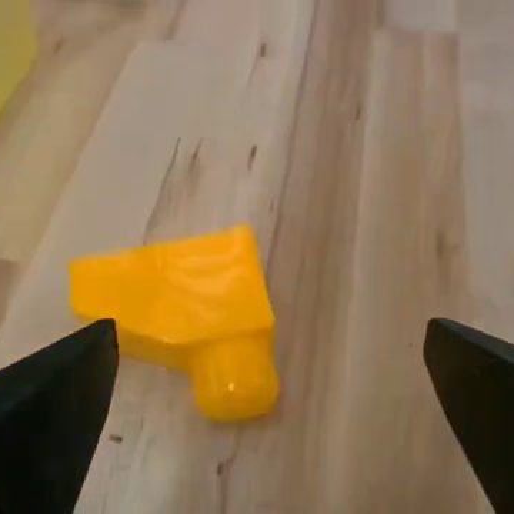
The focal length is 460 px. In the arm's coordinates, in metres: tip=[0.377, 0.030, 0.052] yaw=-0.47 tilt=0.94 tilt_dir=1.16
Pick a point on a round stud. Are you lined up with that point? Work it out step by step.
Round stud: at (234, 381)
Spot straight below the gripper: (280, 397)
Offset right in the image ≈ -0.013 m
Offset up in the image ≈ 0.002 m
Image right, in the arm's axes = (cos(yaw), sin(yaw)) = (cos(-0.47), sin(-0.47)) = (0.892, -0.453)
Image up, in the arm's axes = (-sin(yaw), cos(yaw)) = (0.453, 0.892)
Move = offset right * image right + offset up * image up = -0.013 * (0.892, -0.453) + 0.002 * (0.453, 0.892) = (-0.011, 0.008) m
Goal = tip + move = (0.377, 0.030) + (-0.011, 0.008) = (0.366, 0.038) m
Distance to move = sqrt((-0.011)^2 + 0.008^2) = 0.014 m
Lined up (within 0.02 m)? 0.014 < 0.02, so yes
